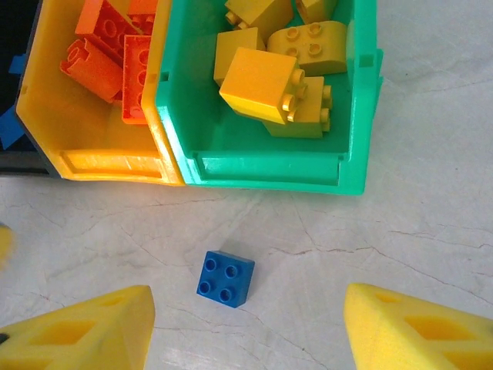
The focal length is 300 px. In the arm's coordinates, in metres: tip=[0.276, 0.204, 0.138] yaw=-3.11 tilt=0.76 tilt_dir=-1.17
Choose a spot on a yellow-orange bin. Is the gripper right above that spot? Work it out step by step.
Yellow-orange bin: pixel (115, 165)
Spot straight below the gripper: (305, 277)
Error right in the picture: about -0.134 m
Error up in the picture: about 0.083 m
Picture right, in the arm's axes = (cos(yaw), sin(yaw)) = (cos(-3.11), sin(-3.11)) = (-1.000, -0.032)
Picture up, in the arm's axes = (-sin(yaw), cos(yaw)) = (0.032, -1.000)
Move = error right * picture right + error up * picture up = -0.134 * (-1.000, -0.032) + 0.083 * (0.032, -1.000) = (0.137, -0.079) m
New position = tip + move = (0.276, 0.204) + (0.137, -0.079) = (0.413, 0.125) m
Length of the move = sqrt(0.137^2 + (-0.079)^2) = 0.158 m
Lined up (within 0.02 m)? 0.158 >= 0.02, so no
